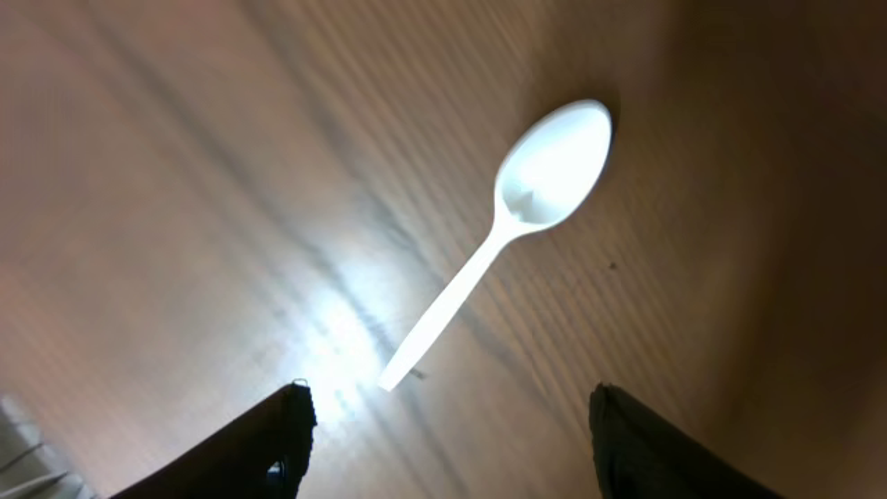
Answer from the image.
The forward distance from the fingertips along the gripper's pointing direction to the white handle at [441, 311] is 0.114 m.
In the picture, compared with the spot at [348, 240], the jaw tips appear lower.
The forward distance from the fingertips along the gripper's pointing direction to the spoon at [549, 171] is 0.116 m.
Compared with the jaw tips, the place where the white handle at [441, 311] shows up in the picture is higher.
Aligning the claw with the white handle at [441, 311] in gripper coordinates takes 0.002 m to the left and 0.051 m down.
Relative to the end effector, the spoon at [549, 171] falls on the right.
